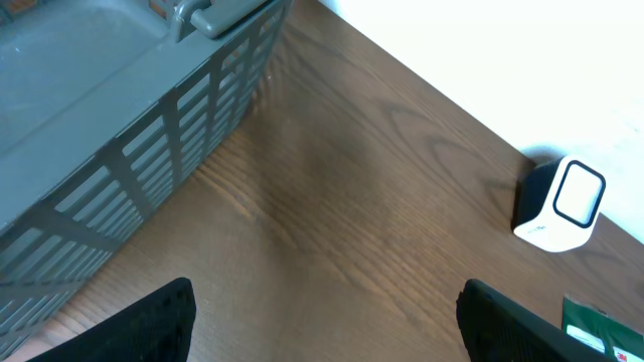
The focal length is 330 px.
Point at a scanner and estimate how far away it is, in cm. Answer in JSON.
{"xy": [560, 204], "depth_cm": 45.0}
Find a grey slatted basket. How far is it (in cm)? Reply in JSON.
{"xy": [121, 131], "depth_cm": 10.9}
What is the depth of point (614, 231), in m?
0.57
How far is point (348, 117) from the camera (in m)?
0.47
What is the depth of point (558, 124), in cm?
49.0
